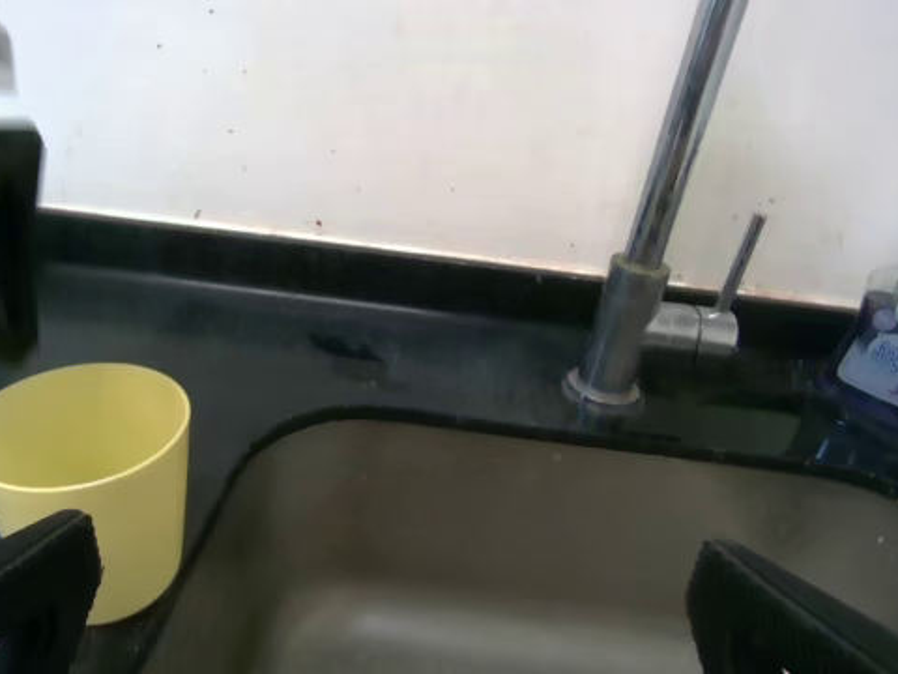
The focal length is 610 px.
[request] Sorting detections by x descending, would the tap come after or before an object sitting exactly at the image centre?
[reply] before
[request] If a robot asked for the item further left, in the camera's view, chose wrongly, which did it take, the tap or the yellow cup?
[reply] the tap
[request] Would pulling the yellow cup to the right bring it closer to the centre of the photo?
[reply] yes
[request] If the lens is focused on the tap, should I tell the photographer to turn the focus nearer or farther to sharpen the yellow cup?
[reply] nearer
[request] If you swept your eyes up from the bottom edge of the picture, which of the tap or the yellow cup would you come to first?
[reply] the yellow cup
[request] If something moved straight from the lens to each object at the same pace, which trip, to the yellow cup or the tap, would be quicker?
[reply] the yellow cup
